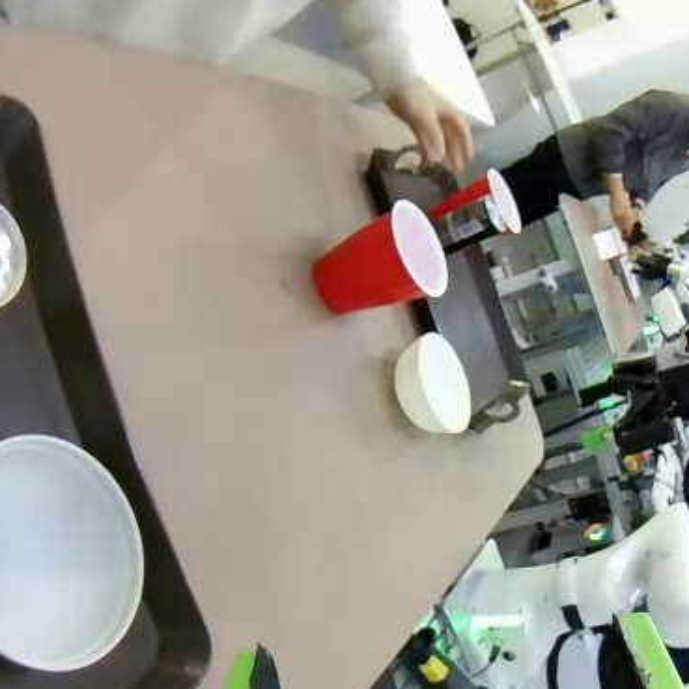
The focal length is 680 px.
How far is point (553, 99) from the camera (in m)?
3.692
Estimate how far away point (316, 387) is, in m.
0.633
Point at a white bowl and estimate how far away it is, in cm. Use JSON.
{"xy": [432, 378], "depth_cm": 76.0}
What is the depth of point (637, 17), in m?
3.607
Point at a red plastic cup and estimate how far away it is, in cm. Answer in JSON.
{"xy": [389, 262], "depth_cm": 61.6}
